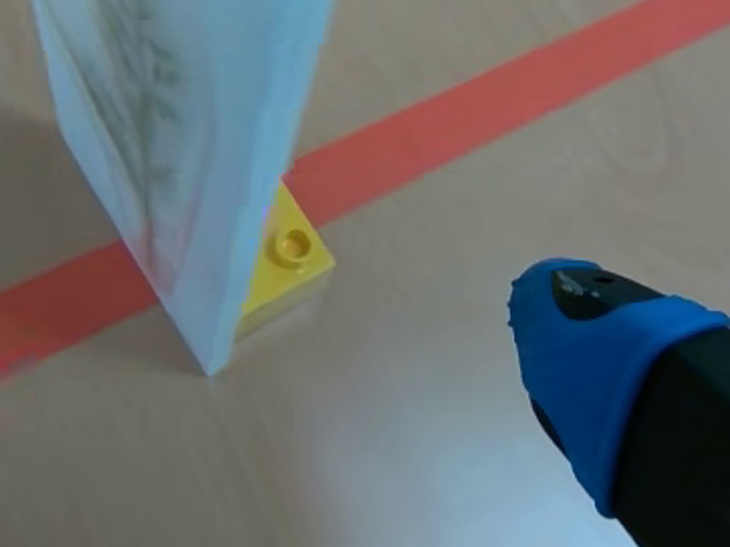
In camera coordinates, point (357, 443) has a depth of 0.20 m.
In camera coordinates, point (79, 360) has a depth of 0.19 m.
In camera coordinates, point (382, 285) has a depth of 0.21 m.
